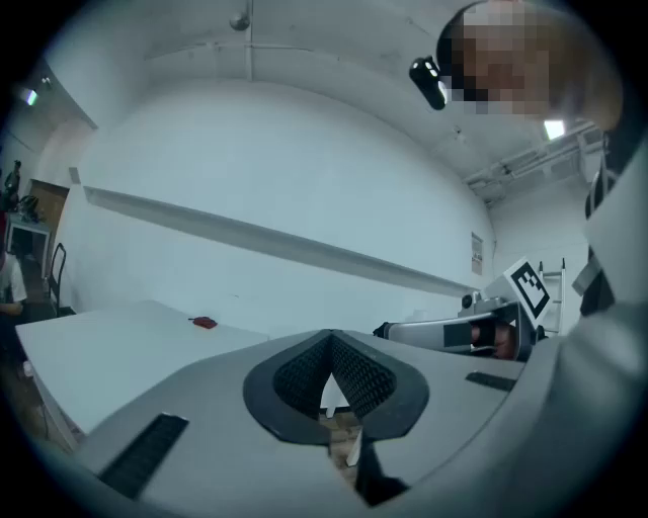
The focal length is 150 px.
* **farther one between the point at column 280, row 273 and the point at column 406, row 183:** point at column 406, row 183
* **the point at column 348, row 283 observed depth (centimeters):** 111
* **distance from the point at column 207, row 246 to the point at column 296, row 299 (centimeters):** 72
* **the point at column 280, row 273–the point at column 351, row 147 distance (centimeters):** 114
* **camera-to-point at column 296, row 299 distance (centimeters):** 102
* **range the point at column 406, row 183 to the point at column 233, row 262 (centimeters):** 154
* **distance camera to the point at column 233, row 262 (centimeters):** 93
